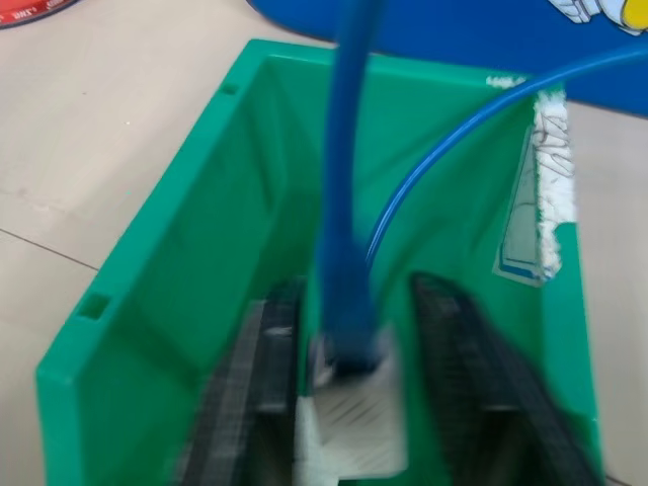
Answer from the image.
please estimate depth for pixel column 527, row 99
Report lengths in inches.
5.0 inches, roughly.
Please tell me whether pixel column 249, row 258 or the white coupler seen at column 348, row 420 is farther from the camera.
That's pixel column 249, row 258.
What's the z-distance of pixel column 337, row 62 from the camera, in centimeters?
The camera is 6.5 centimeters from pixel column 337, row 62.
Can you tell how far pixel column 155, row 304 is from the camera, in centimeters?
Looks like 10.5 centimeters.
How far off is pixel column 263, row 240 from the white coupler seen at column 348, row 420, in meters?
Looks like 0.100 meters.
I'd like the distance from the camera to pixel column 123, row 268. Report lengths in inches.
3.9 inches.
